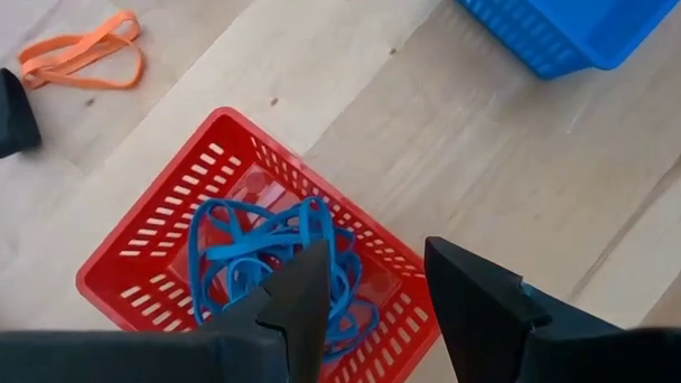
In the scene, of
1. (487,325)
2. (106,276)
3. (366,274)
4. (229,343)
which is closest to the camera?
(229,343)

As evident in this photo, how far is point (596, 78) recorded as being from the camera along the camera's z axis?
9.52 inches

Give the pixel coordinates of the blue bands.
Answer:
(266, 253)

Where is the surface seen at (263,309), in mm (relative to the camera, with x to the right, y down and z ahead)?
(-13, 20, 63)

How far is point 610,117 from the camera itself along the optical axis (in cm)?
24.0

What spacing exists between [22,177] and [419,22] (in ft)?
0.900

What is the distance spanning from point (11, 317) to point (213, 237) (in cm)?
13.4

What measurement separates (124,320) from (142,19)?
18.8 centimetres

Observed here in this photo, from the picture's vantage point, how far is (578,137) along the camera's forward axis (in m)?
0.239

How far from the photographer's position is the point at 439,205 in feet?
0.765

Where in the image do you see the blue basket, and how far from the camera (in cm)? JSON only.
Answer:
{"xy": [563, 30], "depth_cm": 18.5}

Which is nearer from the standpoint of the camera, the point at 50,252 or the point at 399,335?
the point at 399,335

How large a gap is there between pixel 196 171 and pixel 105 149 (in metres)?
0.086

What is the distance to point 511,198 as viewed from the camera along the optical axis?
235mm

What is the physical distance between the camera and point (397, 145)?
0.771ft

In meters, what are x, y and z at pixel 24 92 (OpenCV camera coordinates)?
(-0.200, -0.063, 0.229)

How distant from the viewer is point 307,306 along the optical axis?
2.95 inches

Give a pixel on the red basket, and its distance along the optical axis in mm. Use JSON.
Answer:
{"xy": [128, 242], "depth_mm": 181}

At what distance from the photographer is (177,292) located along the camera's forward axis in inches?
8.39

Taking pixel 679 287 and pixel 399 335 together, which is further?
pixel 679 287
